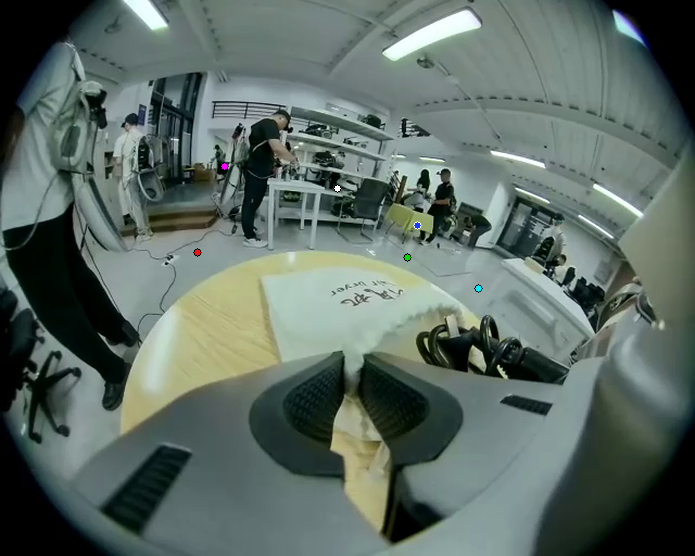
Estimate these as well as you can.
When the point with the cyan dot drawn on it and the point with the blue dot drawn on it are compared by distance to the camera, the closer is the point with the cyan dot drawn on it.
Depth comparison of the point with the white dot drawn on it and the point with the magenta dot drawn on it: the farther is the point with the magenta dot drawn on it.
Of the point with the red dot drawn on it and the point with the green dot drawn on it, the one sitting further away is the point with the green dot drawn on it.
